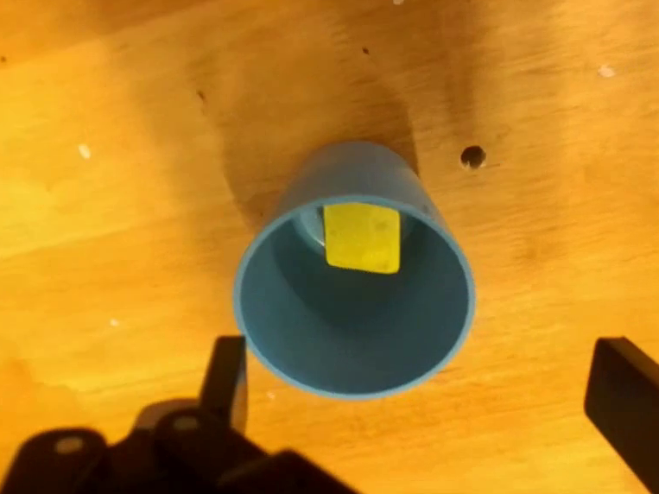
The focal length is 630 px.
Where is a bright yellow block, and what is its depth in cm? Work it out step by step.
Pixel: (362, 238)
Endpoints: (323, 238), (401, 238)
Size in the image = 401 - 323 = 78 px
Real size ≈ 2.9 cm
Depth = focal length × real size / size in the image = 630 × 2.9 / 78 = 23.4 cm
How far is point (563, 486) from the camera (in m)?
0.350
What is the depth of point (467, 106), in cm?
24.4
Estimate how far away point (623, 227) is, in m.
0.266
